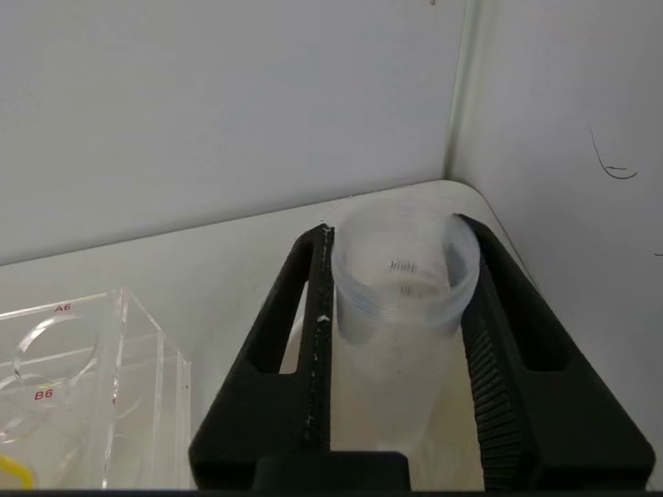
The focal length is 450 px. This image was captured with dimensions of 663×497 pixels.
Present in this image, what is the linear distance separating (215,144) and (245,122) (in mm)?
23

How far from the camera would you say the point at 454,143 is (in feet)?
1.002

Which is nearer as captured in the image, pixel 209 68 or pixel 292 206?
pixel 209 68

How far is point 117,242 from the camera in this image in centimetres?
30.7

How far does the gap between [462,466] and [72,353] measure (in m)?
0.182

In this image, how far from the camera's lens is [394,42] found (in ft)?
0.795

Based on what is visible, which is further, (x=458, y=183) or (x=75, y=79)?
(x=458, y=183)

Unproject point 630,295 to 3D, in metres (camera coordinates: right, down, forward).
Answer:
(0.118, 0.018, 0.171)

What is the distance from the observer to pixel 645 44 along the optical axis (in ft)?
0.460

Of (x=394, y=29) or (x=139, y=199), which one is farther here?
(x=139, y=199)

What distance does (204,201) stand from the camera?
11.69 inches

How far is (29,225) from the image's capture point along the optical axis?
0.283 meters

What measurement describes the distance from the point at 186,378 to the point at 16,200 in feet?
0.481

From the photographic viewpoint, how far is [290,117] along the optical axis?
264 millimetres

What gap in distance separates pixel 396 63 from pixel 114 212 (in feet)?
0.634

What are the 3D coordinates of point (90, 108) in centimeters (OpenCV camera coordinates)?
(-12.3, -7.1, 23.6)

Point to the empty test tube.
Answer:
(400, 296)

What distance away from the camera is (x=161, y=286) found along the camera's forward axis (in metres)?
0.278
